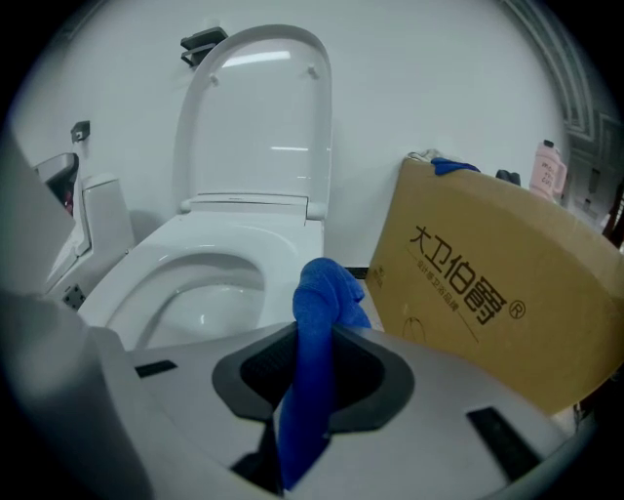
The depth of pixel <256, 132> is 277 millimetres.
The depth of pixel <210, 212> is 305 millimetres.
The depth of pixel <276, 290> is 166 millimetres.
